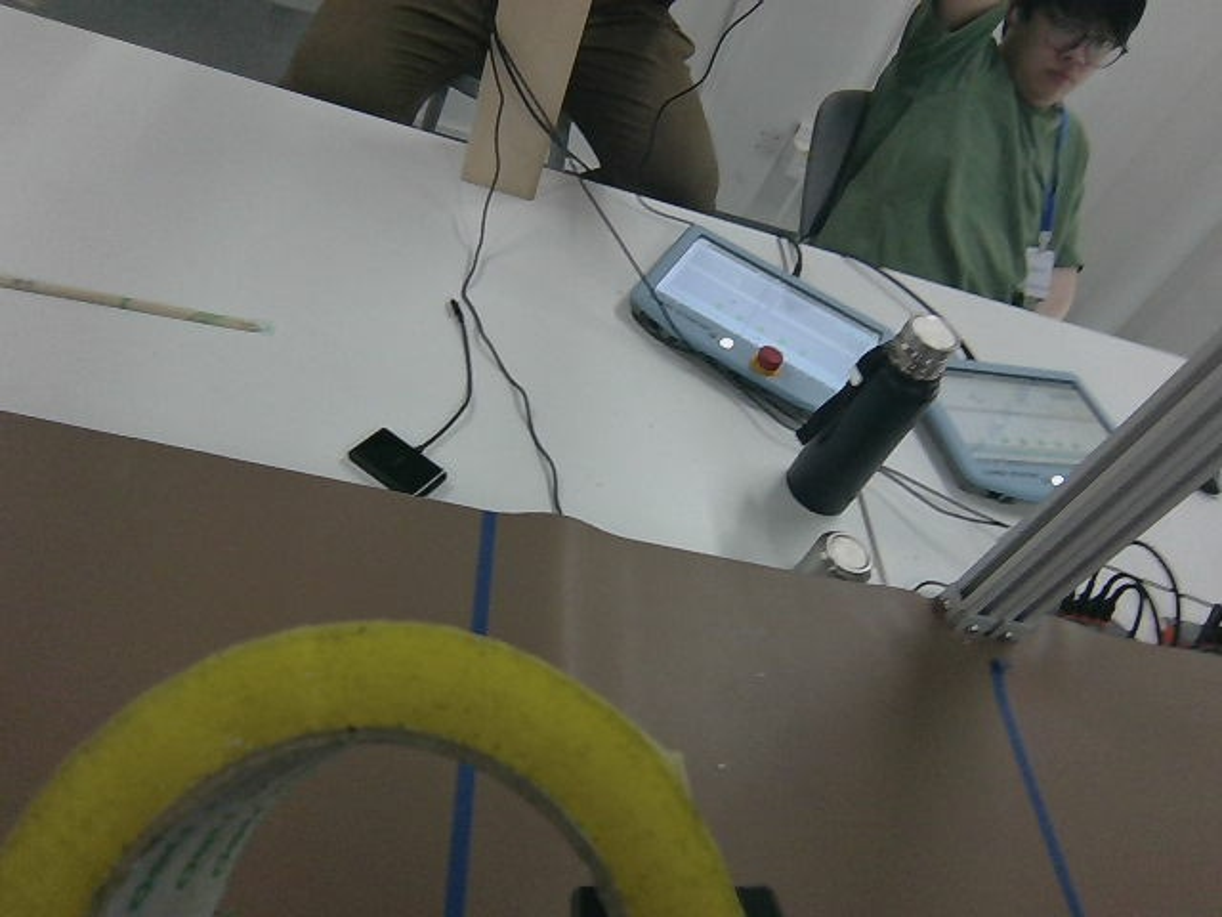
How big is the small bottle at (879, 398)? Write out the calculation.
Physical span: about 22.2 cm
Edges: (798, 498), (942, 322)
Span in pixels = sqrt((942 - 798)^2 + (498 - 322)^2) = 227 px
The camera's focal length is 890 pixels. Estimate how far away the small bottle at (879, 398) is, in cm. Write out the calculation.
Distance = focal length * physical span / span in pixels = 890 * 22.2 / 227 = 87.0 cm
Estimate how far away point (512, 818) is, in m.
0.50
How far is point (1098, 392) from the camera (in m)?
1.25
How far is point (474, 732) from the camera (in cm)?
12.4
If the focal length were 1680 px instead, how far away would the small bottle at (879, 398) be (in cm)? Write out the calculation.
Distance = focal length * physical span / span in pixels = 1680 * 22.2 / 227 = 164.3 cm
